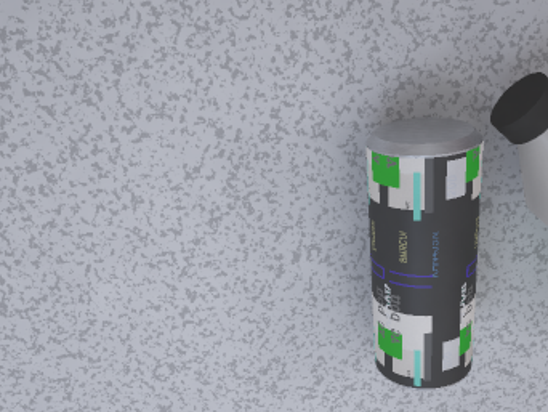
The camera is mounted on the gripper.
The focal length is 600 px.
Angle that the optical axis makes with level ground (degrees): 69°
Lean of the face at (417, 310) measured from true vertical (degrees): 66°
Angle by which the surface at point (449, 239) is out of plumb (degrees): 81°
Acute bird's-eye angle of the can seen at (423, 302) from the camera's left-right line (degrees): 84°
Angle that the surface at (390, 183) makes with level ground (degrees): 52°
